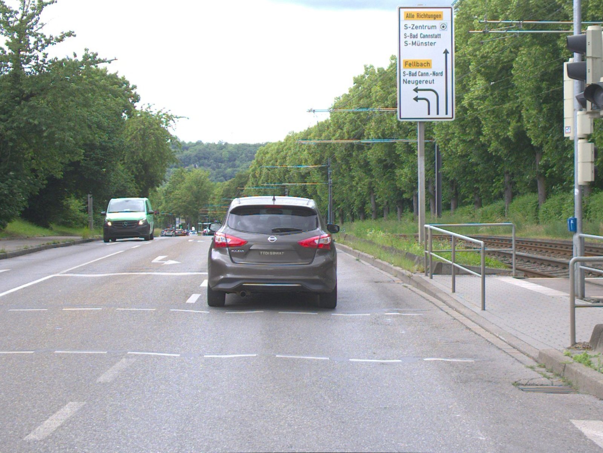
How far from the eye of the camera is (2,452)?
768cm

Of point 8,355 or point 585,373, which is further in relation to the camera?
point 8,355

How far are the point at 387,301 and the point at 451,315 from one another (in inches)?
85.6

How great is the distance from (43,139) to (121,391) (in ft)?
136

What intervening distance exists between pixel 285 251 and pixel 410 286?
19.1ft

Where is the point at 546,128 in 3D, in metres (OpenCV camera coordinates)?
(10.94, -4.35, 57.46)

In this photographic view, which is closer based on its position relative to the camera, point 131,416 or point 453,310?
point 131,416

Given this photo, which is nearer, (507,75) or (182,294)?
(182,294)

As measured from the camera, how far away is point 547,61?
174 feet

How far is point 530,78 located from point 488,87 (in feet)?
33.4

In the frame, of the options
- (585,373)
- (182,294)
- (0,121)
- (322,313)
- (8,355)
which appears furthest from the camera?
(0,121)

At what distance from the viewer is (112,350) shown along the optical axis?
497 inches

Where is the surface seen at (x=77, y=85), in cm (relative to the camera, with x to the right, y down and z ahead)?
(-891, -559, 5151)

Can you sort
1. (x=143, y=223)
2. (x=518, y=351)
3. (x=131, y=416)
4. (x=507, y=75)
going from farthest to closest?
(x=507, y=75)
(x=143, y=223)
(x=518, y=351)
(x=131, y=416)

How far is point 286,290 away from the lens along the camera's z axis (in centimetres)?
1658

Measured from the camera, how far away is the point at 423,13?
92.7 feet

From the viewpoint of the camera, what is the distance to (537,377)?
456 inches

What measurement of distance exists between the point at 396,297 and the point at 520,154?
165 feet

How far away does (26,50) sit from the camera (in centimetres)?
5182

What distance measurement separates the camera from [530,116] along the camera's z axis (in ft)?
199

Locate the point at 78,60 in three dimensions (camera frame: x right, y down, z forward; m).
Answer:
(-8.92, -6.59, 51.68)

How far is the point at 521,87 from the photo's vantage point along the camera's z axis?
62.1m

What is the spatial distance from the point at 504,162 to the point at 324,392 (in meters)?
62.0
